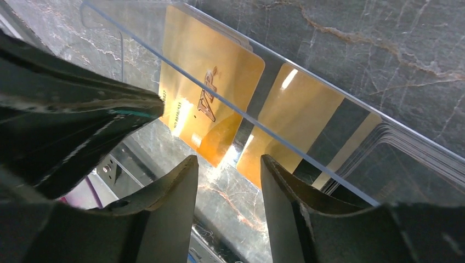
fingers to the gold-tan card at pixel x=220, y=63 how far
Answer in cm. 5.9 cm
